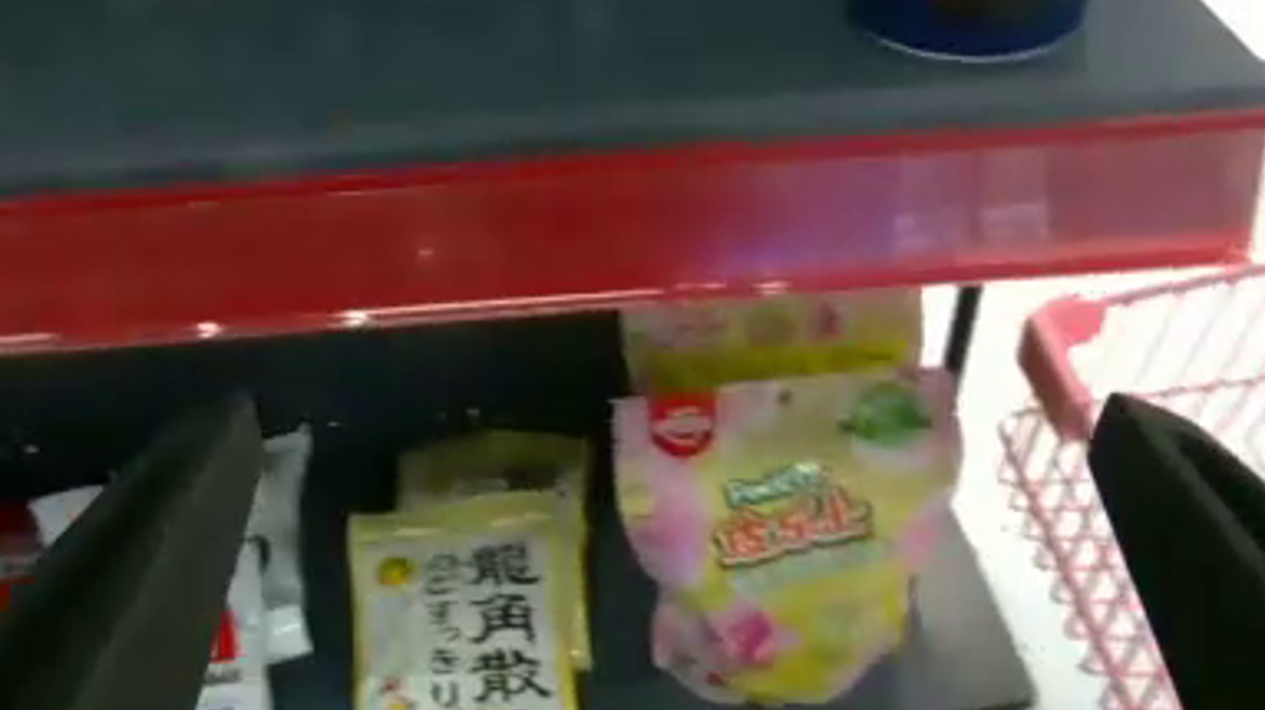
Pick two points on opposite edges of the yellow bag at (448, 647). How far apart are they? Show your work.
Actual size: about 13.3 cm
Opposite edges: (358, 647), (586, 647)
Size in pixels = 586 - 358 = 228 px
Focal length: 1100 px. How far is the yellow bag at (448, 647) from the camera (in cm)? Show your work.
Depth = focal length * actual size / size in pixels = 1100 * 13.3 / 228 = 64.2 cm
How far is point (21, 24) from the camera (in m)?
0.35
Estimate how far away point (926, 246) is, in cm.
28.8
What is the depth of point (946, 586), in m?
1.24
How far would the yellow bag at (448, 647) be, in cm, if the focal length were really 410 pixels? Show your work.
Depth = focal length * actual size / size in pixels = 410 * 13.3 / 228 = 23.9 cm
